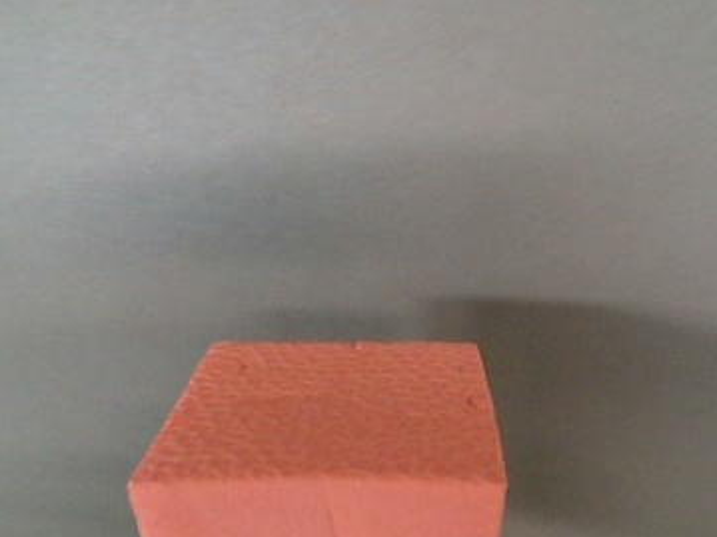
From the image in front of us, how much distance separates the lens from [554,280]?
0.217 m

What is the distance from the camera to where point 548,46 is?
0.195m

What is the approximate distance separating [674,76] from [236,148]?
121 millimetres

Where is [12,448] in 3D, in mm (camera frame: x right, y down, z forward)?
(-123, 64, 278)

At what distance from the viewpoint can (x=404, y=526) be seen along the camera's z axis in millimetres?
121

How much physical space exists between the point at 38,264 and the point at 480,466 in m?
0.186

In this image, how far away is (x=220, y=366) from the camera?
6.04 inches

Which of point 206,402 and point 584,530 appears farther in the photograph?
point 584,530

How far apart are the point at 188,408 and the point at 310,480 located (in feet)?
0.103

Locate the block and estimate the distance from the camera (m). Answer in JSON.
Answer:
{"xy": [322, 496], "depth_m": 0.121}

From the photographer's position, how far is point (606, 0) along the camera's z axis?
0.626 ft

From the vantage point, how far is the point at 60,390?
10.46 inches

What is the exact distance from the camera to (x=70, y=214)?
250 millimetres

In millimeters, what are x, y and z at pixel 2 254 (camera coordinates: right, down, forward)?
(-119, -5, 262)

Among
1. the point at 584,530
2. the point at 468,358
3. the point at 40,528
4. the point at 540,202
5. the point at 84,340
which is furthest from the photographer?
the point at 40,528

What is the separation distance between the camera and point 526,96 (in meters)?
0.200

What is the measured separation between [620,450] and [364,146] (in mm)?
116

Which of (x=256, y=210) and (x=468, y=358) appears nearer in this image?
(x=468, y=358)
